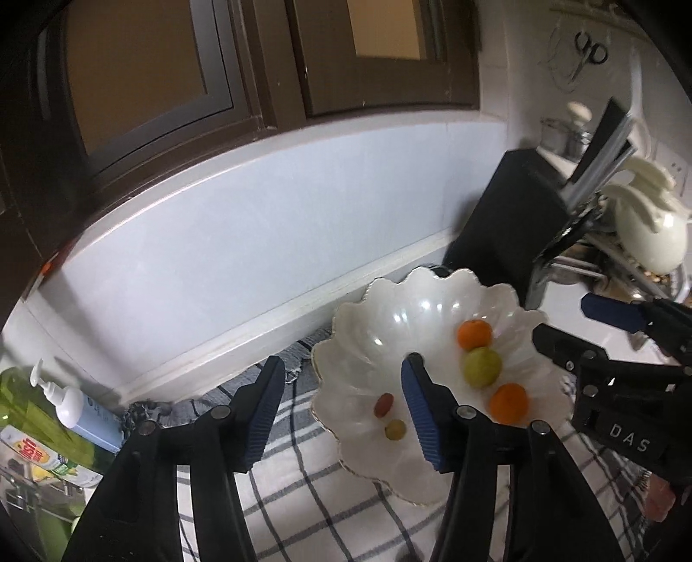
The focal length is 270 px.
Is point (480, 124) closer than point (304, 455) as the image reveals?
No

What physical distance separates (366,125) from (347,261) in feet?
0.59

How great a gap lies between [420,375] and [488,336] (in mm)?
241

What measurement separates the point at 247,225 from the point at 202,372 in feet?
0.68

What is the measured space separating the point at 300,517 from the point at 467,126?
0.55 metres

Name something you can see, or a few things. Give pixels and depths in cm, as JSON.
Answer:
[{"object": "checked cloth", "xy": [302, 488], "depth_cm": 22.5}, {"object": "small red fruit", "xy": [383, 405], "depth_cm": 26.7}, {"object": "scalloped white bowl", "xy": [368, 302], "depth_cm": 32.6}]

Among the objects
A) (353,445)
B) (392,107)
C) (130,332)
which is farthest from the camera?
(392,107)

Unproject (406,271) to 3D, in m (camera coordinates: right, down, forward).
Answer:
(0.098, -0.035, 0.402)

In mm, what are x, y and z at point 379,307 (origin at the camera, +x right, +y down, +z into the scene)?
(46, 16, 331)

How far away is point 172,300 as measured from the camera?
0.25 m

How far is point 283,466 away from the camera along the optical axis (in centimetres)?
24.5

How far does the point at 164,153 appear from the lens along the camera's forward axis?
258mm

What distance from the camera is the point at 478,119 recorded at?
32.6 cm

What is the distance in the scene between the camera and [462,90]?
337mm

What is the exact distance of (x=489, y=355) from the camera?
257 mm

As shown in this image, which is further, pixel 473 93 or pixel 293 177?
pixel 473 93

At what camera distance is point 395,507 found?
7.87 inches

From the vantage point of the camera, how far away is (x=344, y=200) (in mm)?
297
